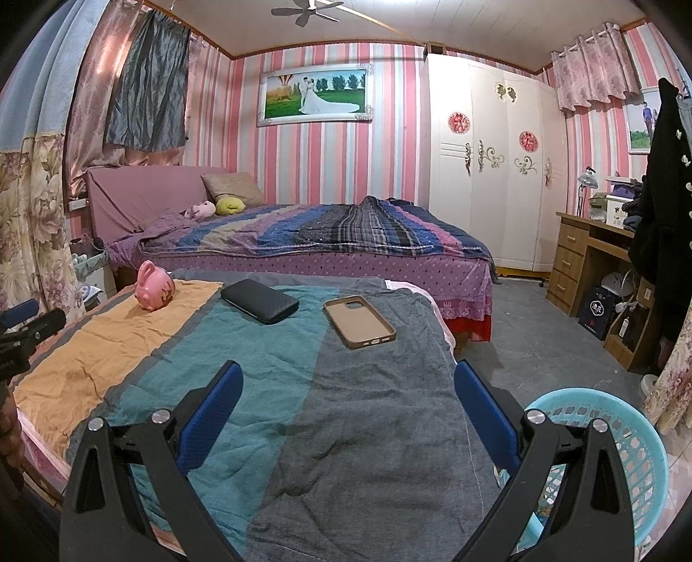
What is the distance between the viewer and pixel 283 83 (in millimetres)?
2396

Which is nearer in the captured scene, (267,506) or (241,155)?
(267,506)

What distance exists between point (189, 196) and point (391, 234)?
1.995 metres

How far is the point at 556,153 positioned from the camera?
1818 millimetres

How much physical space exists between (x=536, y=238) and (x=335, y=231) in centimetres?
217.5

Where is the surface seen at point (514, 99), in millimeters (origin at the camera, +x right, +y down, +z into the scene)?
(1611, -1781, 1725)

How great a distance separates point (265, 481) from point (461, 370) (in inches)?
7.10

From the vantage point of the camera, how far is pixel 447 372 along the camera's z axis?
0.290 meters

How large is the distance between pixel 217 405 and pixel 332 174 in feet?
9.704

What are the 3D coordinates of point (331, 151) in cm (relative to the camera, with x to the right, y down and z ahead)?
(-17.7, -144.8, 267.2)

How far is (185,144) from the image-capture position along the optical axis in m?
1.956

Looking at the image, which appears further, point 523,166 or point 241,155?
point 241,155

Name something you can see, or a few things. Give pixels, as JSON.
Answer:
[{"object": "basket", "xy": [623, 432]}]

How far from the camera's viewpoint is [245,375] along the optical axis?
0.294m

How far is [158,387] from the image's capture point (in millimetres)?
247

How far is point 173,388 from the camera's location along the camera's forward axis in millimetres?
250

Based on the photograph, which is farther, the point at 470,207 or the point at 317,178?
the point at 317,178

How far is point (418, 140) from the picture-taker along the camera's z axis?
2.531 m
